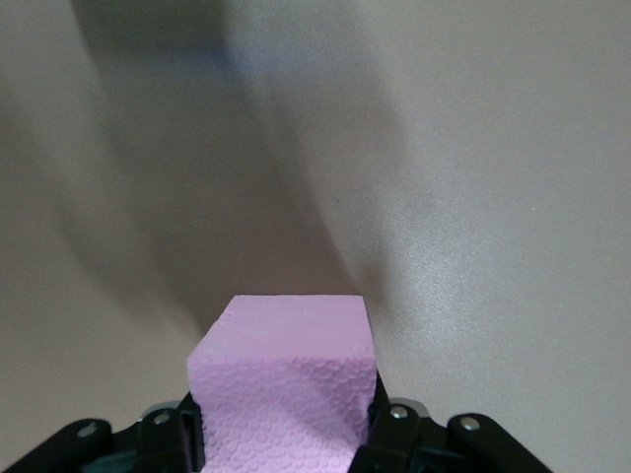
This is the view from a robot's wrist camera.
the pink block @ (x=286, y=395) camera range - 118 millimetres
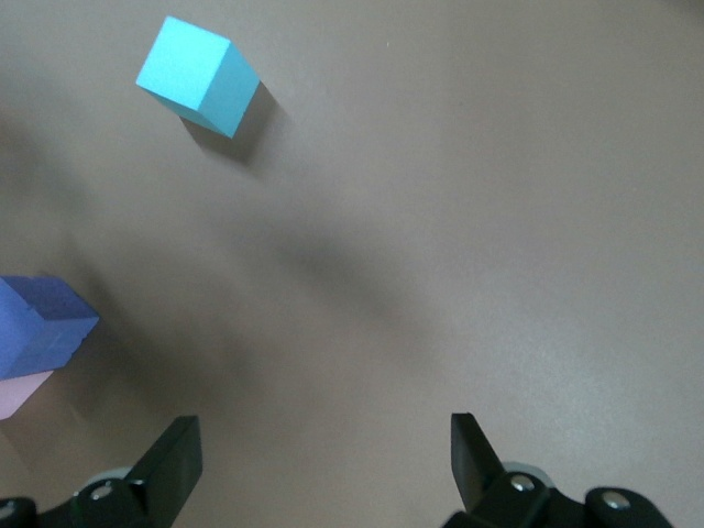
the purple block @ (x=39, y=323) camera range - 327 millimetres
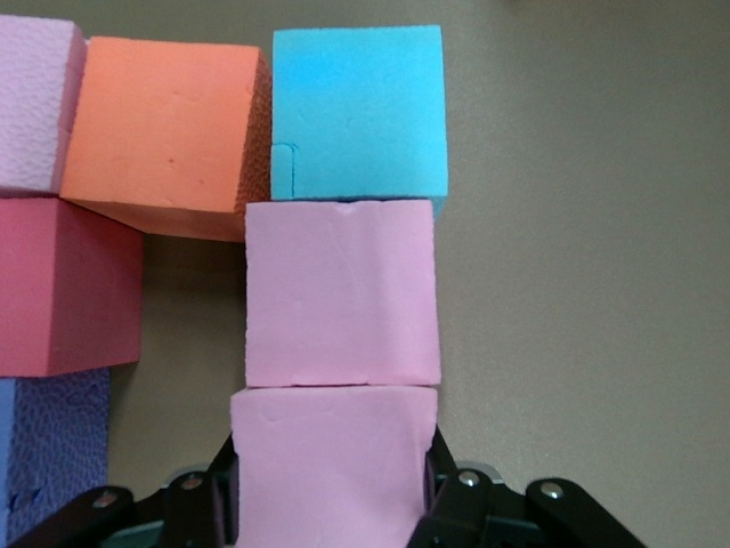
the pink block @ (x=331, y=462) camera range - 125 millimetres
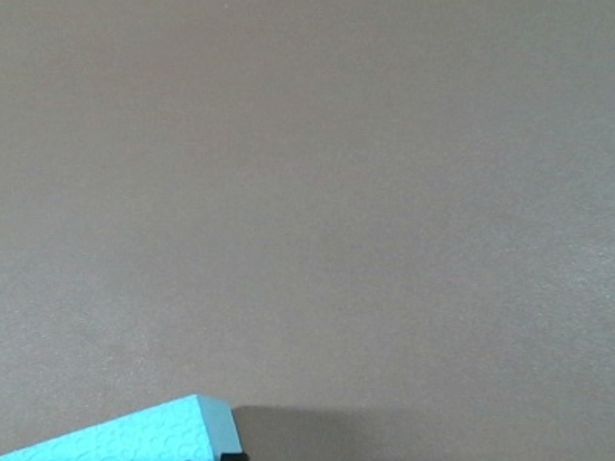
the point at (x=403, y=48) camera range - 241 millimetres
